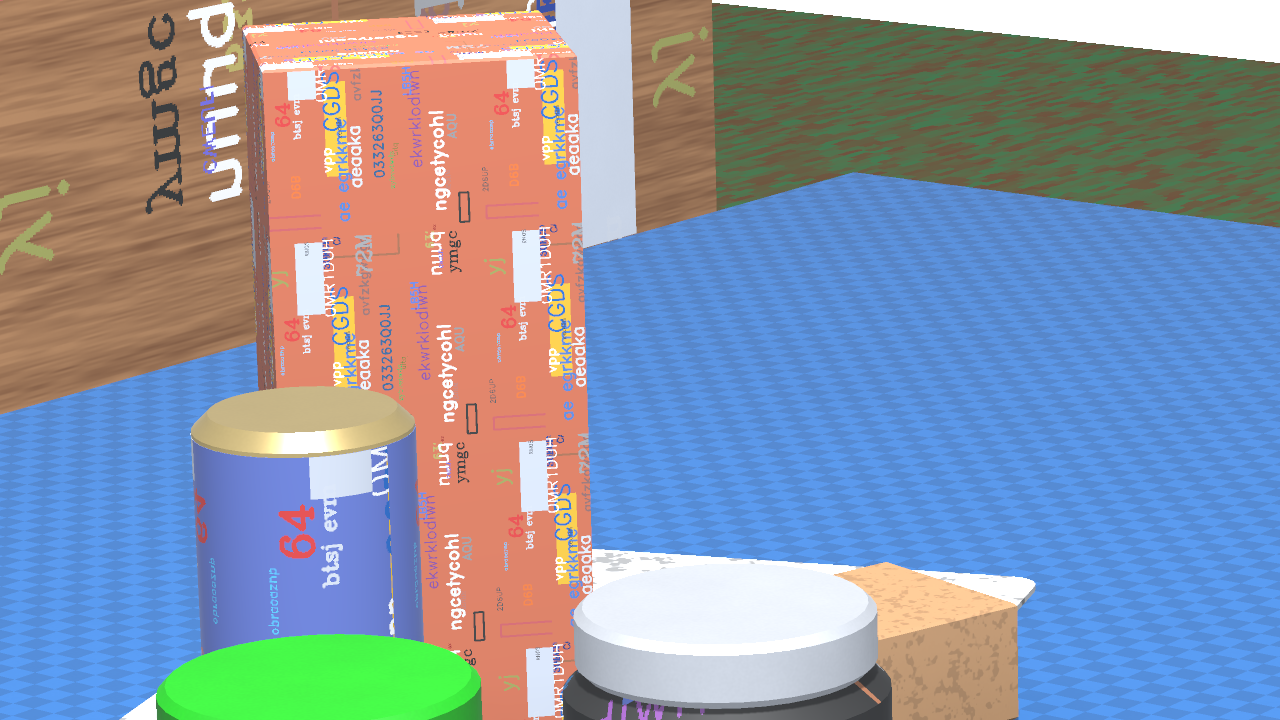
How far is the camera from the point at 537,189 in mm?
1263

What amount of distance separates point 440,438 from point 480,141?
78 mm

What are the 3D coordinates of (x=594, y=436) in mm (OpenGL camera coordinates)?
(-15, -26, -1692)

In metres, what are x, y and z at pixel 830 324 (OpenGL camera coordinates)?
(0.070, 0.013, -1.844)

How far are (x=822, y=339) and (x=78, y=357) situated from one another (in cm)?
28.8

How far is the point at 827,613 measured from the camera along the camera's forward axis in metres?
1.133

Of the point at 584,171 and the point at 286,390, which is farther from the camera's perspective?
the point at 584,171

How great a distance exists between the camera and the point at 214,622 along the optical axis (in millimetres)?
1175

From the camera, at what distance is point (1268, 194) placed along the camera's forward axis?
5.522m

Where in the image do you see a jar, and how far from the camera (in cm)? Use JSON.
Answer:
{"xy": [727, 647], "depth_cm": 111.1}

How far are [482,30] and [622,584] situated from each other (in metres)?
0.195

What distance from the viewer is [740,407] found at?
172.6 centimetres

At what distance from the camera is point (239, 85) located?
1940 millimetres

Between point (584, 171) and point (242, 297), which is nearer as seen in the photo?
point (242, 297)

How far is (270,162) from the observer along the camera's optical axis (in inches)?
49.26

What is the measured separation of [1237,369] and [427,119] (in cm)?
57.3

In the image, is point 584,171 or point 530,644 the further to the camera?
point 584,171

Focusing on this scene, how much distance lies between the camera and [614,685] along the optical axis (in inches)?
44.23
